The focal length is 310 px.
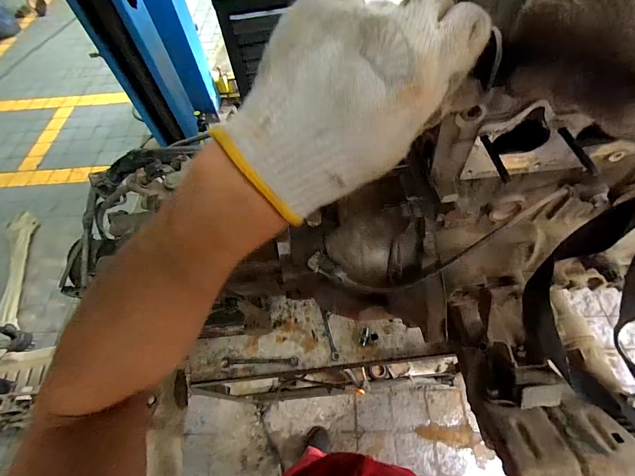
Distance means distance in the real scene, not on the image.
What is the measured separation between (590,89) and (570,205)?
1.062ft

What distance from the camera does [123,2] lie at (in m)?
1.514

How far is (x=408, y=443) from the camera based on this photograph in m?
1.317

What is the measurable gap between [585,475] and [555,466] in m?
0.033

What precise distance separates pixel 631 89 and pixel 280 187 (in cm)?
15.7

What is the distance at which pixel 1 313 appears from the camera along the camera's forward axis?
5.857 ft

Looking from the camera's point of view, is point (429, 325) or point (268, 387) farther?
point (268, 387)

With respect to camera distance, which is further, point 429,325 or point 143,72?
point 143,72

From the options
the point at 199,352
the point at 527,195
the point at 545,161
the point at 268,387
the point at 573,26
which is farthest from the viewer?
the point at 268,387

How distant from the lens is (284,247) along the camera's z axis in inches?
16.28

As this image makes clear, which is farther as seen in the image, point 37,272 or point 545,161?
point 37,272

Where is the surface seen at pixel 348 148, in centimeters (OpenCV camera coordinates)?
(1.6, -4.4, 15.5)

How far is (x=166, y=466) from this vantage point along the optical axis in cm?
51.2

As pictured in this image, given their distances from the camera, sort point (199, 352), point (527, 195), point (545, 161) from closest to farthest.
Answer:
point (545, 161), point (527, 195), point (199, 352)

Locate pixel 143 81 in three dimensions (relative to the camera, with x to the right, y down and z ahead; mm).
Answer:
(-1024, -920, 1834)

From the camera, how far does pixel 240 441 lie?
4.364ft

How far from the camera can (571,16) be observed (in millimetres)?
139

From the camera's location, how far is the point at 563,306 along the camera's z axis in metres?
0.528

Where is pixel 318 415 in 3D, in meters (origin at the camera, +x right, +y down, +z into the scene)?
(0.003, 0.781, 1.374)

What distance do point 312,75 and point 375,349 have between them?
0.637 m

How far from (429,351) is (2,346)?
4.509 feet

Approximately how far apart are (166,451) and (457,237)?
1.871 ft

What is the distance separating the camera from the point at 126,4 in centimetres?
153.0
